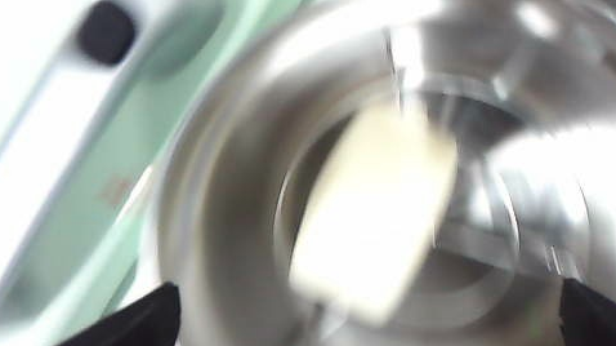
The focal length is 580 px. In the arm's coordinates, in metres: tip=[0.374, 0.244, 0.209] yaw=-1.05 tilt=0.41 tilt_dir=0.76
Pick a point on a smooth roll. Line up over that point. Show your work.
Smooth roll: pixel (373, 208)
Going straight down, the gripper lands at: (388, 265)
Error right in the picture ~ -0.005 m
Error up in the picture ~ 0.017 m
Picture right, in the arm's axes = (cos(yaw), sin(yaw)) = (cos(-1.05), sin(-1.05)) = (0.498, -0.867)
Picture up, in the arm's axes = (-sin(yaw), cos(yaw)) = (0.867, 0.498)
Move = error right * picture right + error up * picture up = -0.005 * (0.498, -0.867) + 0.017 * (0.867, 0.498) = (0.012, 0.013) m
Target = tip + move = (0.374, 0.244) + (0.012, 0.013) = (0.386, 0.257) m
Distance to move = sqrt(0.012**2 + 0.013**2) = 0.018 m
Lined up before the move (within 0.02 m)? 0.018 < 0.02, so yes
